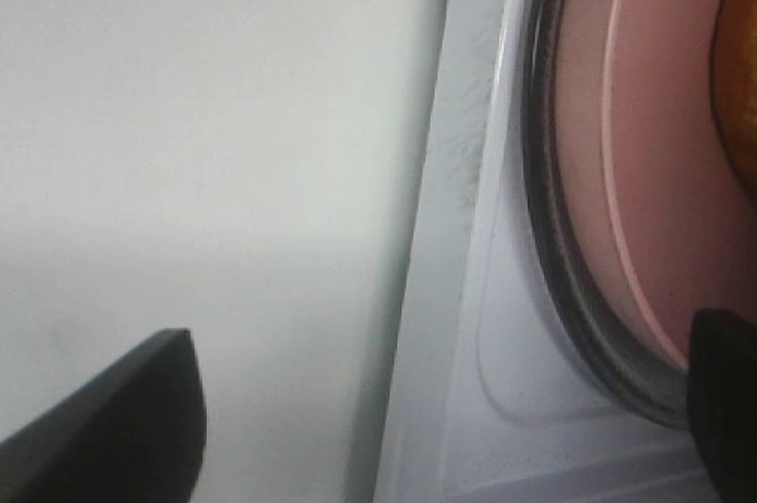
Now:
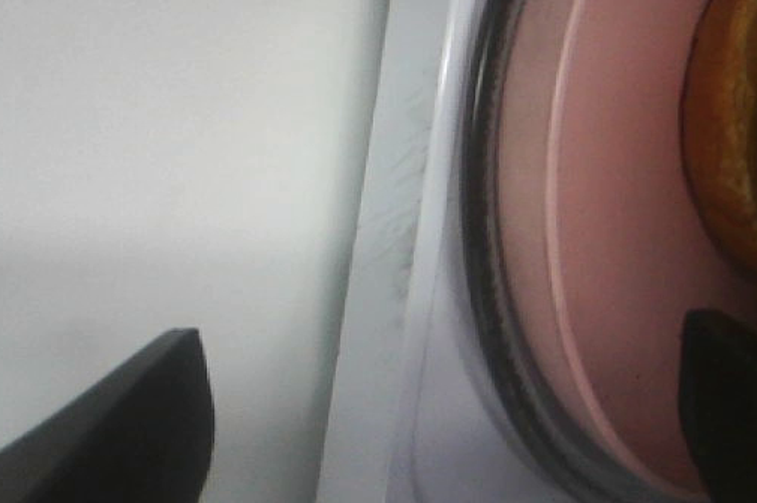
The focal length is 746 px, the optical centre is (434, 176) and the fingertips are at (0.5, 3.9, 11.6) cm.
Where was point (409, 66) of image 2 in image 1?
[473, 13]
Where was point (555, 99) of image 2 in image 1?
[609, 34]
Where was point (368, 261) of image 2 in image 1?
[437, 180]
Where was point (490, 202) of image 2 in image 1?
[548, 126]
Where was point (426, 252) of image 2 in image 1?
[490, 169]
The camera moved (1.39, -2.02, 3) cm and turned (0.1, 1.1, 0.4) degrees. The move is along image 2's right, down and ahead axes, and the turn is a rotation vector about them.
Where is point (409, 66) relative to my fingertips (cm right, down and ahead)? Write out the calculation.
In image 1: (473, 13)
Lens distortion: small
With the camera's turn undone = (473, 13) rotated by (-0.1, -1.1, -0.4) degrees = (458, 14)
Parallax in y = 14 - 66 = -52 px
Pixels from centre = 14 - 176 = -162 px
Depth = (focal length × move down - pixels from centre × move ahead) / parallax = (746 × (-2.02) - (-162) × 3) / (-52) = (-1506.92 - (-486)) / (-52) = -1020.92 / (-52) = 19.6 cm
Right of the camera = (x - centre x) × depth / focal length = (409 - 434) × 19.6 / 746 = -0.7 cm
Down from the camera = (y - centre y) × depth / focal length = (66 - 176) × 19.6 / 746 = -2.9 cm
Offset = (right, down, depth) - fingertips = (-0.7, -2.9, 19.6) - (0.5, 3.9, 11.6) = (-1.2, -6.8, 8.0) cm
Is that point where the fingertips would close? no
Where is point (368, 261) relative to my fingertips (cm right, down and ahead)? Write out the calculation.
In image 1: (437, 180)
Lens distortion: small
With the camera's turn undone = (437, 180) rotated by (-0.1, -1.1, -0.4) degrees = (423, 181)
Parallax in y = 181 - 261 = -80 px
Pixels from centre = 181 - 176 = 5 px
Depth = (focal length × move down - pixels from centre × move ahead) / parallax = (746 × (-2.02) - 5 × 3) / (-80) = (-1506.92 - 15) / (-80) = -1521.92 / (-80) = 19.0 cm
Right of the camera = (x - centre x) × depth / focal length = (368 - 434) × 19.0 / 746 = -1.7 cm
Down from the camera = (y - centre y) × depth / focal length = (261 - 176) × 19.0 / 746 = 2.2 cm
Offset = (right, down, depth) - fingertips = (-1.7, 2.2, 19.0) - (0.5, 3.9, 11.6) = (-2.2, -1.7, 7.4) cm
Is that point where the fingertips would close? no
